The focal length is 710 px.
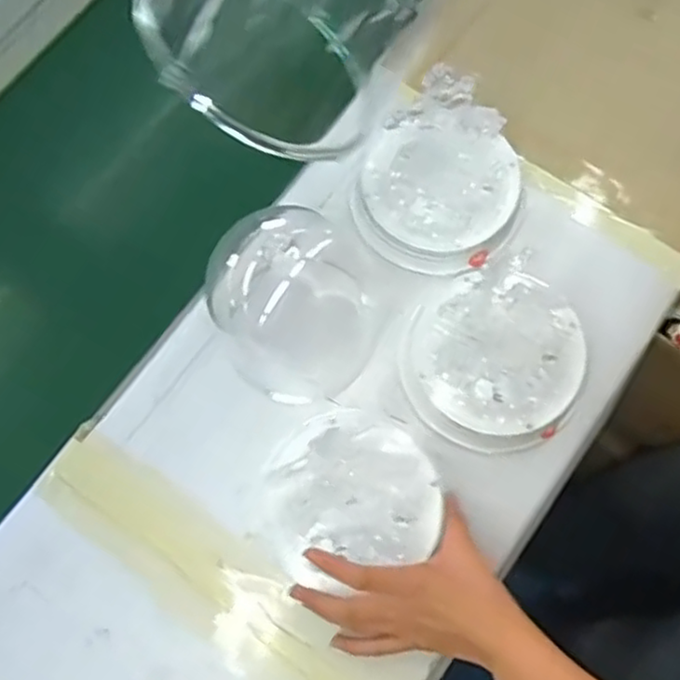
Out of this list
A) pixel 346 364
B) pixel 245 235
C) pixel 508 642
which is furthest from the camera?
pixel 346 364

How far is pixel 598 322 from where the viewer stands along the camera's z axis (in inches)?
24.30

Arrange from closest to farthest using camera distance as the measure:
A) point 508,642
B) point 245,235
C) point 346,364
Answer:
point 508,642
point 245,235
point 346,364

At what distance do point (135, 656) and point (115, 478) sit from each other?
137 mm

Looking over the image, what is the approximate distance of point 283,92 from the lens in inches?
26.58

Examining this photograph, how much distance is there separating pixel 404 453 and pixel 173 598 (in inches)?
8.38

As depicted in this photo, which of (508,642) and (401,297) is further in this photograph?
(401,297)

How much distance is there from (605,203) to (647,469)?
1.198 feet

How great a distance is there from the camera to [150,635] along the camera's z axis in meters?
0.544

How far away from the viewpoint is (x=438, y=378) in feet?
1.863

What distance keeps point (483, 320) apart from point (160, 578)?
1.073ft

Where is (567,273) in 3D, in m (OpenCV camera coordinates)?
(0.203, -0.059, 0.634)

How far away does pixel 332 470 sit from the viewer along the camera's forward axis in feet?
1.769

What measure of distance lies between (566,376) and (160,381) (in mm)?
334

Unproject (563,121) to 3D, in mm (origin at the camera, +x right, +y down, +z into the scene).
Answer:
(198, -194, 630)

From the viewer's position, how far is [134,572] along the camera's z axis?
56.1 cm

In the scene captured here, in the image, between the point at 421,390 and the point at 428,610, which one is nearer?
the point at 428,610

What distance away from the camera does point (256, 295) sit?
1.678ft

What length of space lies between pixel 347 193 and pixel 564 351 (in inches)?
8.97

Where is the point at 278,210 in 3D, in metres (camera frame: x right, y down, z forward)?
(-0.045, -0.096, 0.523)

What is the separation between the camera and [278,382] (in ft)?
1.968

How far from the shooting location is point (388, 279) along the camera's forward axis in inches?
24.45

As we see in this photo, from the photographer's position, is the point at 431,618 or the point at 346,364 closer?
the point at 431,618
